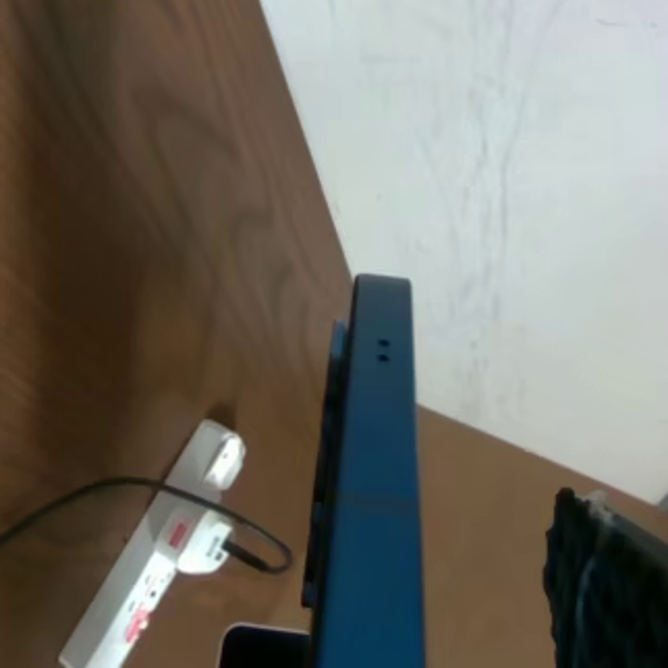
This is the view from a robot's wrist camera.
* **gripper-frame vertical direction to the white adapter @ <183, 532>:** Down.
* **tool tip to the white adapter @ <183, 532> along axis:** 28.9 cm.
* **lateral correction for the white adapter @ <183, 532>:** Left.
